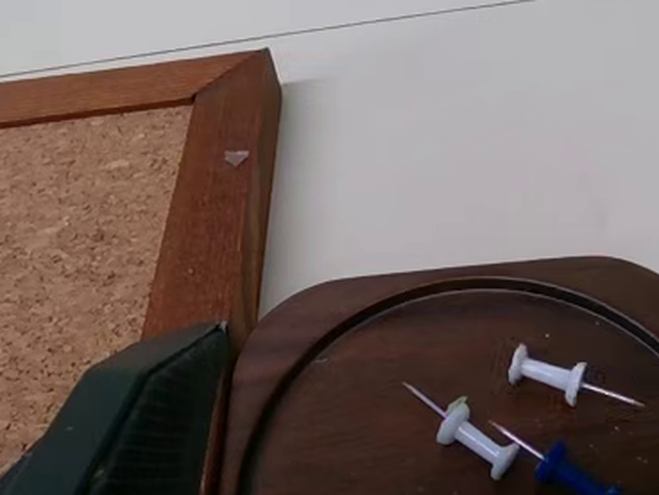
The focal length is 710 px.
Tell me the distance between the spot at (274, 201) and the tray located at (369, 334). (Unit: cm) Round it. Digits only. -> 6
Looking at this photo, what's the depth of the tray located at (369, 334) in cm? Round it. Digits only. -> 14
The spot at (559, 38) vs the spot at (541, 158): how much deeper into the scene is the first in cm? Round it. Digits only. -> 3
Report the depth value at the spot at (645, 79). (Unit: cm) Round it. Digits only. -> 19
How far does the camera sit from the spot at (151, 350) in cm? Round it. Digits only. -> 9
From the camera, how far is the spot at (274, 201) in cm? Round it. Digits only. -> 18
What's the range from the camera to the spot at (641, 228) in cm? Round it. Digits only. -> 16
